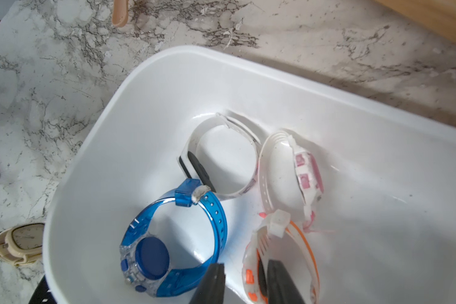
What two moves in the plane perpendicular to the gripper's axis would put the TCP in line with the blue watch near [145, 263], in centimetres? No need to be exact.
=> Move 7 centimetres to the left and 4 centimetres down.
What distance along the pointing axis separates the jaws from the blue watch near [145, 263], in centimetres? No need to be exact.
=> Approx. 3 centimetres.
